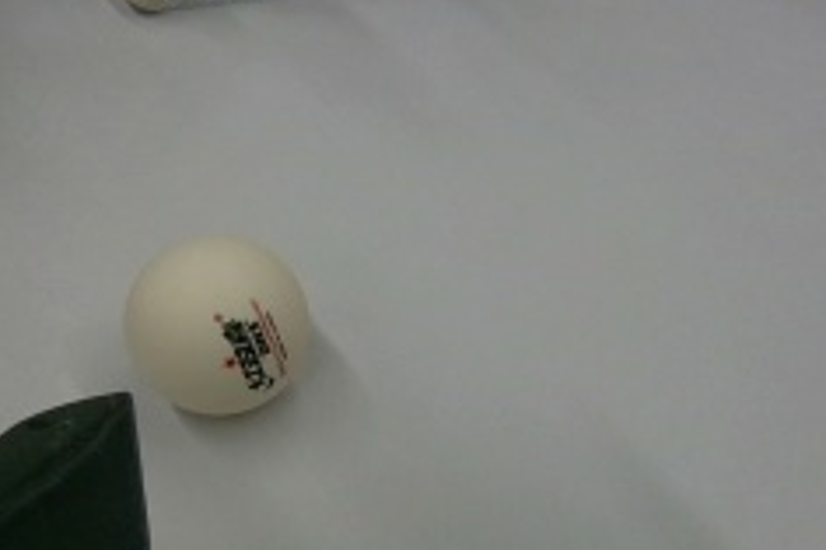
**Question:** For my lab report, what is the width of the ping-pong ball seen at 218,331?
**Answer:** The ping-pong ball seen at 218,331 is approximately 0.038 metres in width.

